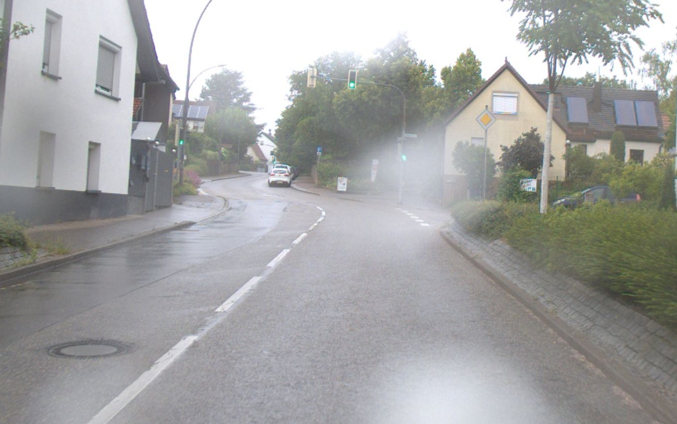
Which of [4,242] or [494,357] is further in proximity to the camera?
[4,242]

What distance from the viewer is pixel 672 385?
19.3 ft

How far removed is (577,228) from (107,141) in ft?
47.0

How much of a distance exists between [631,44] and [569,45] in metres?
1.05

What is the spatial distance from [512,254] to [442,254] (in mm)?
2739

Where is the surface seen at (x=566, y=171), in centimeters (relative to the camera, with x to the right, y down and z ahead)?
(1279, -214, 4866)

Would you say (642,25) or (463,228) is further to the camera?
(463,228)

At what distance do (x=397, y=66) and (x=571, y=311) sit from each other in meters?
57.1

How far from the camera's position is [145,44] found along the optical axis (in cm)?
2342

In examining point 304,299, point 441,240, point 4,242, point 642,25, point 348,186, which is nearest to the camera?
point 304,299

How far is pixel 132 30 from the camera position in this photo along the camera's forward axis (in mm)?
22671

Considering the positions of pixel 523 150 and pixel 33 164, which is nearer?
pixel 33 164

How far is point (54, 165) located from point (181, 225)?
14.0ft

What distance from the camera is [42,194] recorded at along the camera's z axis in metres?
18.3

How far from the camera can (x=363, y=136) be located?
74003mm

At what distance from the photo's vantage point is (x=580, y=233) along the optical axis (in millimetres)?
9452

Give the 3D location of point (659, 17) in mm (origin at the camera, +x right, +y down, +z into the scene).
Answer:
(5790, -3336, 15409)

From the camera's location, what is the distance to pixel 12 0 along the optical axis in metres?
16.1

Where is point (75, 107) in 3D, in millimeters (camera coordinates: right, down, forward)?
(-5704, -2174, 19437)

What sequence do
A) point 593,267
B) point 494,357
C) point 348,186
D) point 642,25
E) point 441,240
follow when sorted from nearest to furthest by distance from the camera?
1. point 494,357
2. point 593,267
3. point 642,25
4. point 441,240
5. point 348,186

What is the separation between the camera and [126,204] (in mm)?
22897

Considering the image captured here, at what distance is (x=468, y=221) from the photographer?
1825cm

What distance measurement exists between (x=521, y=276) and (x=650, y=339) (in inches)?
193
